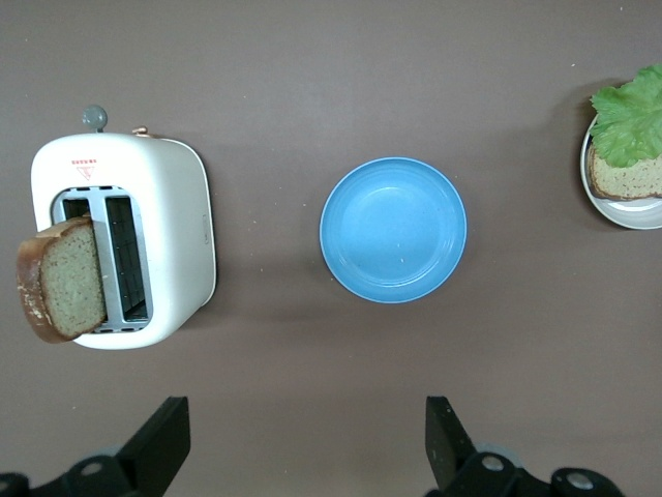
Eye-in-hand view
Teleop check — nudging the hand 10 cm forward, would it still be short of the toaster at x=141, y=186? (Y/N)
Y

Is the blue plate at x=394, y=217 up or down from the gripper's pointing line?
Up

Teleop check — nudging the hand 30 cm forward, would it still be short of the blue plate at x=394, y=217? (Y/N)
Y

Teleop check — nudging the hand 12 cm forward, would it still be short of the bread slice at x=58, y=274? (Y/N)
Y

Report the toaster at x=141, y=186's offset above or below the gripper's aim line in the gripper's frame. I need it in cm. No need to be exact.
Up: 11 cm

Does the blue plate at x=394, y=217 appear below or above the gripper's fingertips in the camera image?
Above

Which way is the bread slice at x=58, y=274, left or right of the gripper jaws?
Left

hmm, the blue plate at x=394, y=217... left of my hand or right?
Right

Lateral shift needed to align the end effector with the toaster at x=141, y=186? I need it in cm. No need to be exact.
Left: 18 cm

